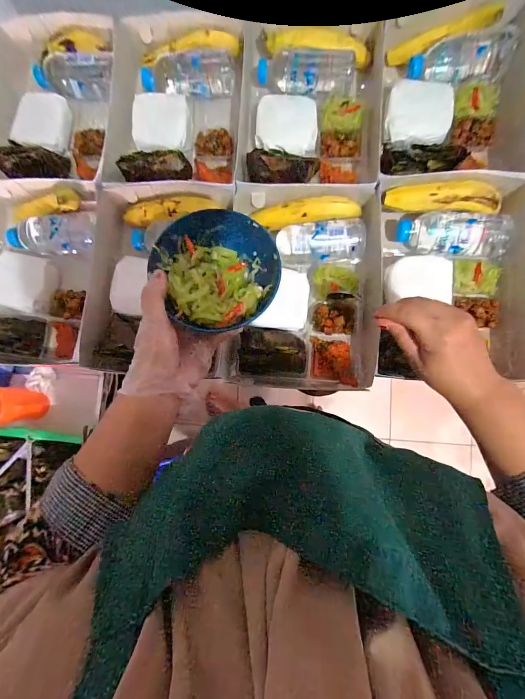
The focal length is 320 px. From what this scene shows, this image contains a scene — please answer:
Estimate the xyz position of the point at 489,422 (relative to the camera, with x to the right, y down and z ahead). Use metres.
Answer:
(0.224, 0.072, 0.316)

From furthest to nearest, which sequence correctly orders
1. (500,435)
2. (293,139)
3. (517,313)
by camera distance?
(293,139) → (517,313) → (500,435)

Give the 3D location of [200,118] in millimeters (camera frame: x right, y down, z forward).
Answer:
(-106, -394, 549)

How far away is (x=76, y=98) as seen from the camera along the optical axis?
1.836 feet

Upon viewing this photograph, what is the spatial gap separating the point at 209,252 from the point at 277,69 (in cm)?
37.9

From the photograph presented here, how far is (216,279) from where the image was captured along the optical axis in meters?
0.36

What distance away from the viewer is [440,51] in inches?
19.13

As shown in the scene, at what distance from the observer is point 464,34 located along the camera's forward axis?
0.47 metres

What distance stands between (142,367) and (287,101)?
18.55 inches

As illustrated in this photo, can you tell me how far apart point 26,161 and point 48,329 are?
262mm

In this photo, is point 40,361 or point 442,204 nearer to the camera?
point 442,204

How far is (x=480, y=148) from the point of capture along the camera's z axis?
49.6cm

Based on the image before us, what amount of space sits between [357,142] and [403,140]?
0.219ft

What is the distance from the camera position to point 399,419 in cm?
120.7

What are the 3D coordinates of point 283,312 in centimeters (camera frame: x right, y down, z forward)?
(5.3, -9.2, 79.6)

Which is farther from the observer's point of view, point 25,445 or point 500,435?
point 25,445

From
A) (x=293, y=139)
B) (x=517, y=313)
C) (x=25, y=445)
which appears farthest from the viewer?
(x=25, y=445)

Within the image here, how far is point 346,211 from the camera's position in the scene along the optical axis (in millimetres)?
467

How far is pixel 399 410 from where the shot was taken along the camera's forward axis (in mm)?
1210

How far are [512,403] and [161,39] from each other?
72.3cm

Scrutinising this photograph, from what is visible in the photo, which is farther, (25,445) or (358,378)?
(25,445)

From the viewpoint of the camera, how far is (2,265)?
488 mm

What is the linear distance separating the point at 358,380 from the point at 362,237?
21.2 cm
